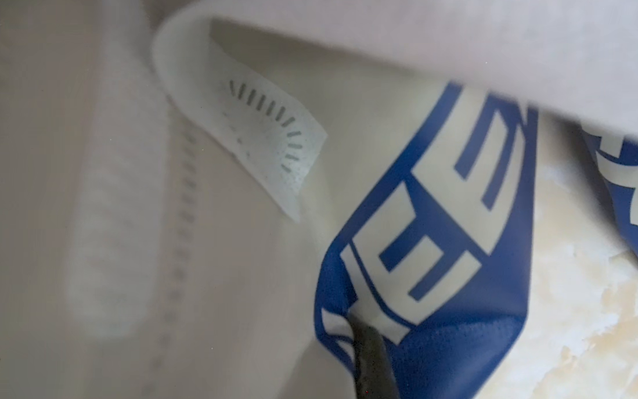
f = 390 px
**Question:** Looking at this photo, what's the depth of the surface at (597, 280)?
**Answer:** Close to 8in.

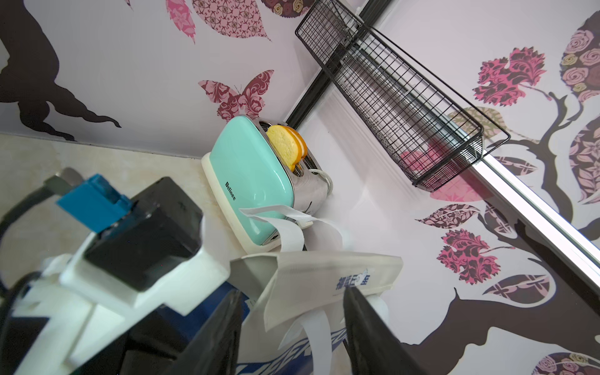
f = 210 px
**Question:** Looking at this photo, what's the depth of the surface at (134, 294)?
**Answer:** Close to 3in.

